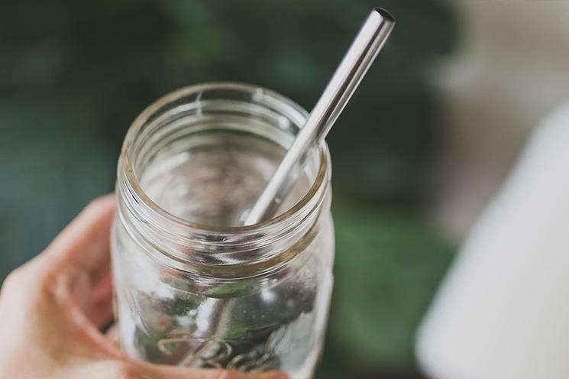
Operator: The stainless steel straw at pixel column 299, row 151 — depth (metres)? Digits only.
Robot: 0.35
